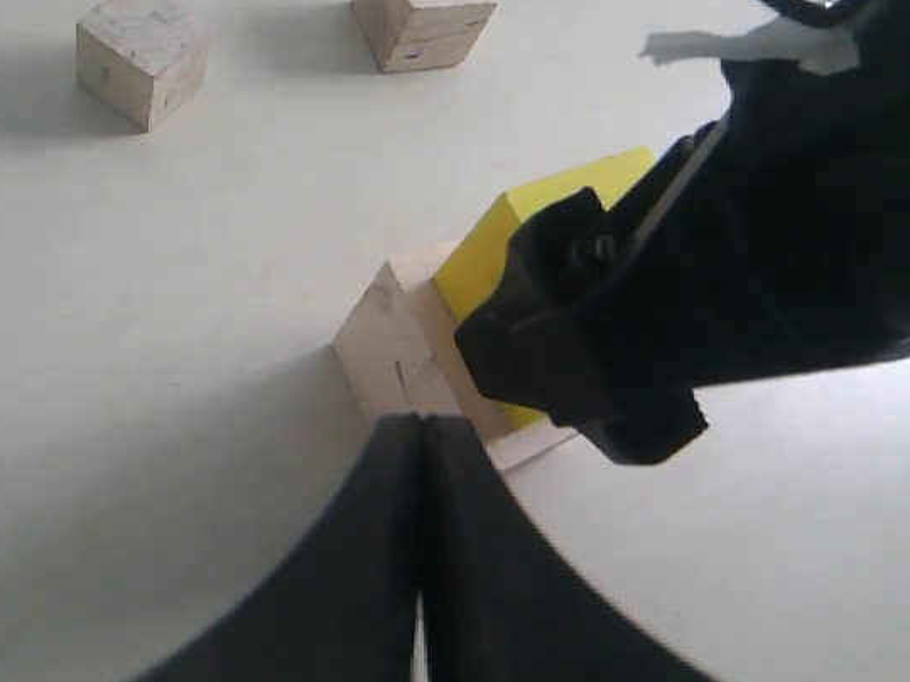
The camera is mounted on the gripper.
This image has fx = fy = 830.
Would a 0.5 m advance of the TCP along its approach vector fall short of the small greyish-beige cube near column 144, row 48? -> no
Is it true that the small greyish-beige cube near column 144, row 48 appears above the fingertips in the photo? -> yes
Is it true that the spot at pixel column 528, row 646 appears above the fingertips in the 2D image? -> no
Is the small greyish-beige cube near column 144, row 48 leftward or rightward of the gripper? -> left
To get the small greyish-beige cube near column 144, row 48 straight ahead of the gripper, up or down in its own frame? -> up
